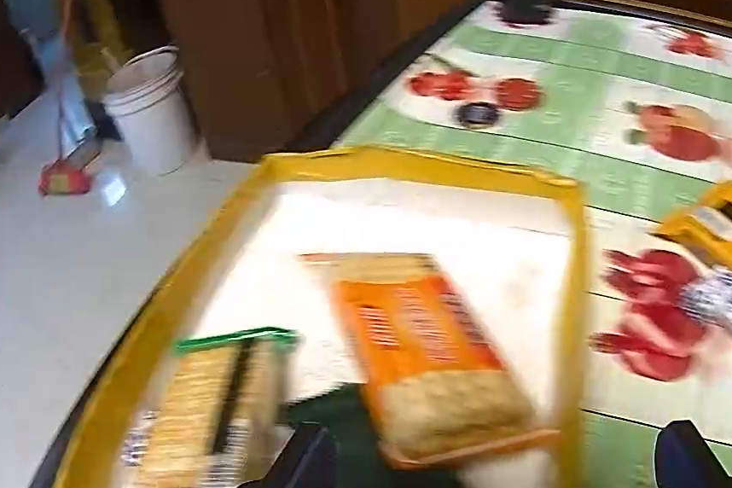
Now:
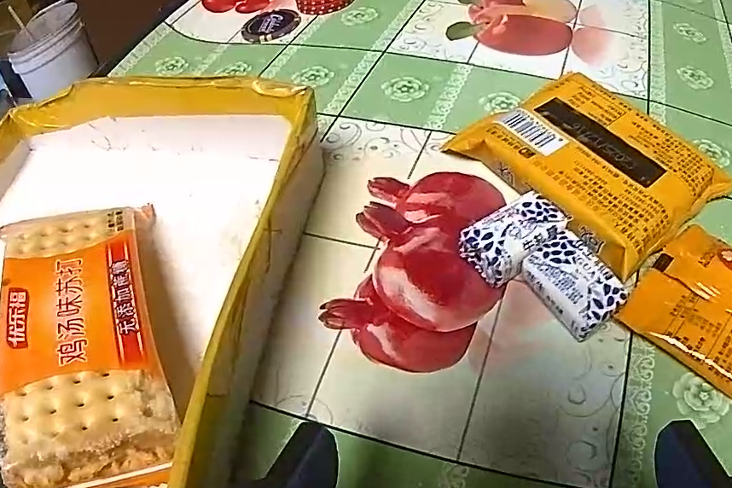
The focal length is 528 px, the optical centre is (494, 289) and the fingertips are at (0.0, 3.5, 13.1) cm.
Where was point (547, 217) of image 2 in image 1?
out of view
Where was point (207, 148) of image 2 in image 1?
[479, 216]
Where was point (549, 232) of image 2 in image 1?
out of view
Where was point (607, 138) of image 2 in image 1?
out of view
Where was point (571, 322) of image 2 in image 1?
out of view
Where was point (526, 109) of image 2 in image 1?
[708, 207]
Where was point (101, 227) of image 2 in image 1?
[417, 267]
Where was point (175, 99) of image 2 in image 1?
[454, 173]
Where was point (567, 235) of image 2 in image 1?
out of view
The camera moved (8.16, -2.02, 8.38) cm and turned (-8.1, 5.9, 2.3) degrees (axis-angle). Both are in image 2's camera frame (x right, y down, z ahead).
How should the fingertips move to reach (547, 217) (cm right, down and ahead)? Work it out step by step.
Match in image 1: out of view, so can't triangulate
Depth by eye ≈ 18.2 cm
Right of the camera = (x - centre x) · depth / focal length = (547 - 494) · 18.2 / 528 = 1.8 cm
Down from the camera = (y - centre y) · depth / focal length = (217 - 289) · 18.2 / 528 = -2.5 cm
Offset = (right, down, depth) - fingertips = (1.8, -2.5, 18.2) - (0.0, 3.5, 13.1) = (1.8, -6.0, 5.1) cm
Between the fingers? no
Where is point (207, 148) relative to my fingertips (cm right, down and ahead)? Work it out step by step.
Match in image 1: (479, 216)
Lens distortion: too large to triangulate
Depth by eye ≈ 19.2 cm
Right of the camera ≈ -12.0 cm
Down from the camera ≈ -5.9 cm
Offset = (right, down, depth) - fingertips = (-12.0, -5.9, 19.2) - (0.0, 3.5, 13.1) = (-12.0, -9.4, 6.1) cm
Between the fingers? no
